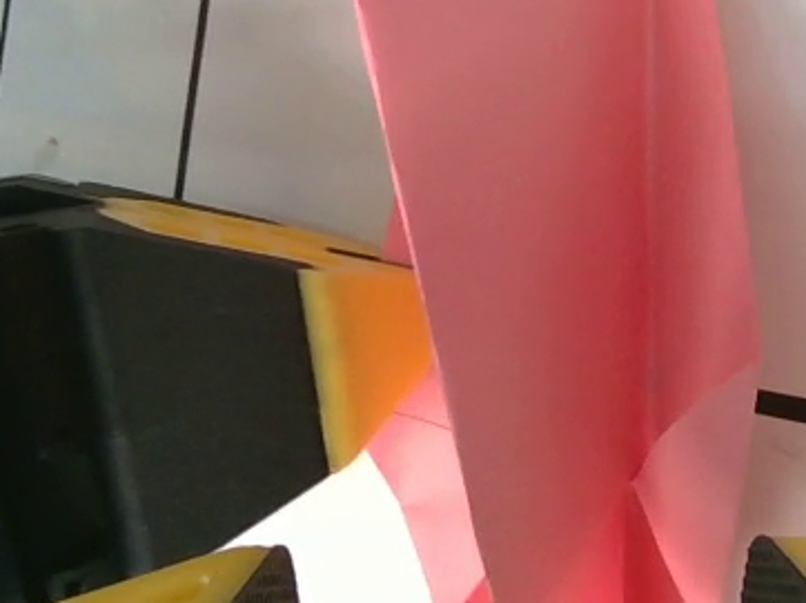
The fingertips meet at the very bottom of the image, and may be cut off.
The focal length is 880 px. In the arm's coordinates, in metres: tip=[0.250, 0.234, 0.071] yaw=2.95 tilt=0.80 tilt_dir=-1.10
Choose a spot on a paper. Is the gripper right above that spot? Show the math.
Paper: at (622, 259)
Going straight down, the gripper lands at: (720, 512)
Error right in the image ≈ -0.012 m
Error up in the image ≈ 0.042 m
Image right, in the arm's axes = (cos(yaw), sin(yaw)) = (cos(2.95), sin(2.95)) = (-0.982, 0.190)
Image up, in the arm's axes = (-sin(yaw), cos(yaw)) = (-0.190, -0.982)
Move = error right × image right + error up × image up = -0.012 × (-0.982, 0.190) + 0.042 × (-0.190, -0.982) = (0.004, -0.044) m
Goal = tip + move = (0.250, 0.234) + (0.004, -0.044) = (0.254, 0.190) m
Length of the move = √(0.004² + (-0.044)²) = 0.044 m
Lined up (within 0.02 m)? 0.044 ≥ 0.02, so no
